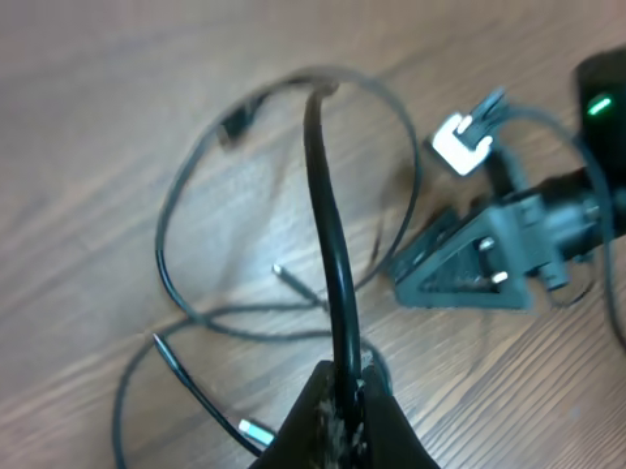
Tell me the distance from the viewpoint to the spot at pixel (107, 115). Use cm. 34.3
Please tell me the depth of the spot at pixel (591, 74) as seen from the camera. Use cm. 24.3
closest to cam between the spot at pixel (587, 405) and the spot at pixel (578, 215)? spot at pixel (578, 215)
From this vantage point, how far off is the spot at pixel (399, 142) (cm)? 38.5
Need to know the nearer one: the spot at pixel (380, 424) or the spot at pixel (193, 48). spot at pixel (380, 424)
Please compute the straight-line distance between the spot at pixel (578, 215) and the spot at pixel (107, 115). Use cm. 35.1
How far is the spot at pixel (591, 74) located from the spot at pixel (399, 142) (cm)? 16.9
